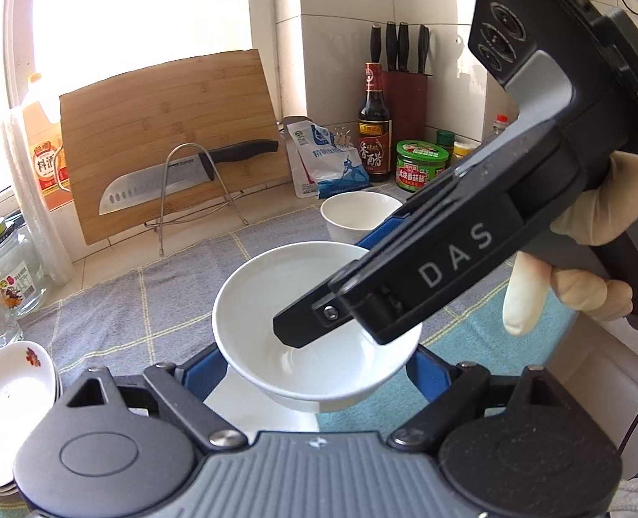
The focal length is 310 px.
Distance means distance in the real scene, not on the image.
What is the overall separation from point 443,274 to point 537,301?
81 millimetres

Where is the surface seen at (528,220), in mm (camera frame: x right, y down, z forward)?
(50, -10, 62)

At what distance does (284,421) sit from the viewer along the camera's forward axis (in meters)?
0.217

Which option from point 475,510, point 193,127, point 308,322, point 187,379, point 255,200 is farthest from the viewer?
point 255,200

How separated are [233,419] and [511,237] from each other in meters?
0.236

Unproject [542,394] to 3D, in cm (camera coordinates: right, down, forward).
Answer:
(6.9, 4.1, 7.1)

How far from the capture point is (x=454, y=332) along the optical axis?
28.8cm

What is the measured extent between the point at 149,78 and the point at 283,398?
0.501 meters

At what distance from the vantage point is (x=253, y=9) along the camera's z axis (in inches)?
19.25

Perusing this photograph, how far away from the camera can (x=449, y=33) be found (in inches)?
18.46

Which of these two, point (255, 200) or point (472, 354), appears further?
point (255, 200)

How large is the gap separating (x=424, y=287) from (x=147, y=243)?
505 millimetres

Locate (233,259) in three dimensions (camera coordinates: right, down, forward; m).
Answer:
(-0.115, 0.000, 0.410)

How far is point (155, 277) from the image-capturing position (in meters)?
0.382

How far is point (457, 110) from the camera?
0.547 m

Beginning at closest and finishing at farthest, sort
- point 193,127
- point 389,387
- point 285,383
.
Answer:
1. point 285,383
2. point 389,387
3. point 193,127

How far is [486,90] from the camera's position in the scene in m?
0.471

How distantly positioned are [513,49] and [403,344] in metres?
0.140

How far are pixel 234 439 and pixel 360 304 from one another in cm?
4.3

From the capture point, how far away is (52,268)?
0.365 metres

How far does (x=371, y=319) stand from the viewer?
0.074m

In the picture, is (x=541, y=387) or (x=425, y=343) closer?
(x=541, y=387)

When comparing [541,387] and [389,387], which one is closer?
[541,387]
